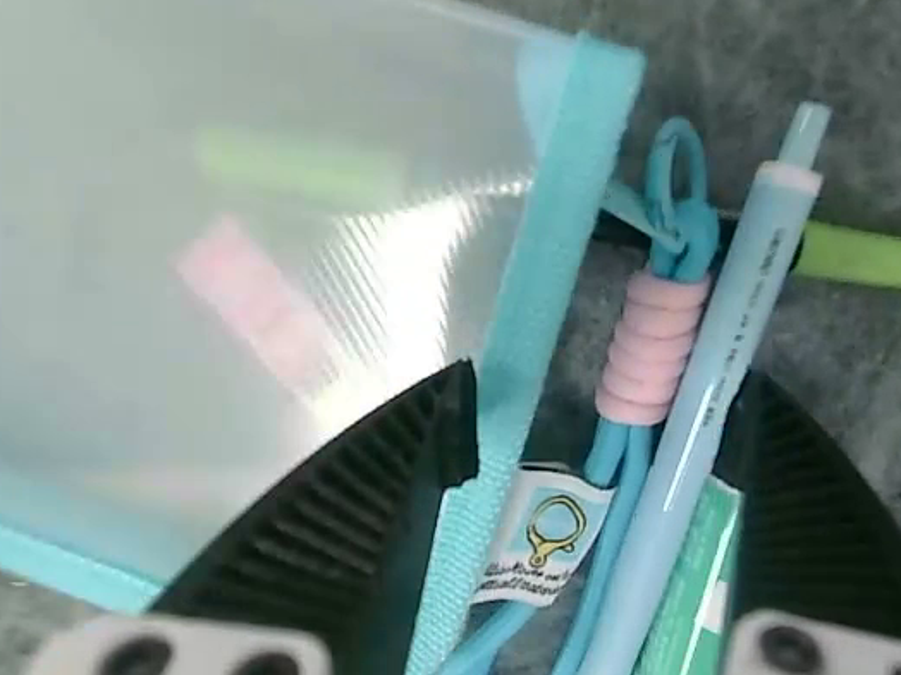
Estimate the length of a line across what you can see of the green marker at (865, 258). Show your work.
Physical size ≈ 1.0 cm
Edge pixels: (861, 284), (871, 232)
Apparent size = √((871 - 861)² + (284 - 232)²) = 53 px
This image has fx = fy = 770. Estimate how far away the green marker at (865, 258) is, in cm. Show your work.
Distance = focal length · physical size / apparent size = 770 · 1.0 / 53 = 14.5 cm
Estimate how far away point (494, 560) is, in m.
0.167
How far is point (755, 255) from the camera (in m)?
0.140
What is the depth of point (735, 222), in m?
0.148
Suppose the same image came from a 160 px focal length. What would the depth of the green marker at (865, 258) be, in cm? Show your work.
Distance = focal length · physical size / apparent size = 160 · 1.0 / 53 = 3.0 cm
